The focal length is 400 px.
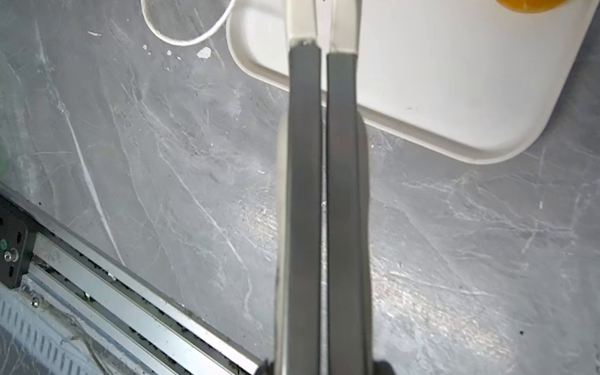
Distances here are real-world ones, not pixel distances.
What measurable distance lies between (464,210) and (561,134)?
6.7 centimetres

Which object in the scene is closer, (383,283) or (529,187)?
(529,187)

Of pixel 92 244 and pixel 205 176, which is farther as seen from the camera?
pixel 92 244

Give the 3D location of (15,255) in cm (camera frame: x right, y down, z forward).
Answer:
(-27.9, 6.1, 41.4)

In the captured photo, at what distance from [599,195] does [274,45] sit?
0.725 feet

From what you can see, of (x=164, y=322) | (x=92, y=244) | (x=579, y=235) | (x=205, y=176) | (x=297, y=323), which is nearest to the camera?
(x=297, y=323)

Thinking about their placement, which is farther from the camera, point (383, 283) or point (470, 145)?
point (383, 283)

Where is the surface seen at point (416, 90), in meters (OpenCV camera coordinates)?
(0.074, -0.058, 0.246)

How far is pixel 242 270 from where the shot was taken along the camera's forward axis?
0.317m

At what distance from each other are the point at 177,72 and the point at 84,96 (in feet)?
0.370

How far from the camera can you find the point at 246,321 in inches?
12.56

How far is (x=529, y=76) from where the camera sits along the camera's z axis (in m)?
0.218

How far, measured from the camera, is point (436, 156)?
9.71 inches

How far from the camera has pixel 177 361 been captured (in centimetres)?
34.9

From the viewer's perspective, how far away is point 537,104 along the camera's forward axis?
21.8cm

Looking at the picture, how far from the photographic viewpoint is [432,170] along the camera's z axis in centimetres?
24.9

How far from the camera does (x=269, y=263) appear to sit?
30.6 centimetres

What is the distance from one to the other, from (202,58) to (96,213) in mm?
175

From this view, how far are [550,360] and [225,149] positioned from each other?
25.0 cm

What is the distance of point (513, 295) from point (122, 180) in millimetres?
319

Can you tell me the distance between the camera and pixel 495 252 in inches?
9.36

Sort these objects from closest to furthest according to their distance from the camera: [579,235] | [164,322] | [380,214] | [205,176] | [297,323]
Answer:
[297,323]
[579,235]
[380,214]
[205,176]
[164,322]

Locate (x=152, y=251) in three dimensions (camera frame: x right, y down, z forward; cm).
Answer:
(-12.5, 5.0, 35.6)
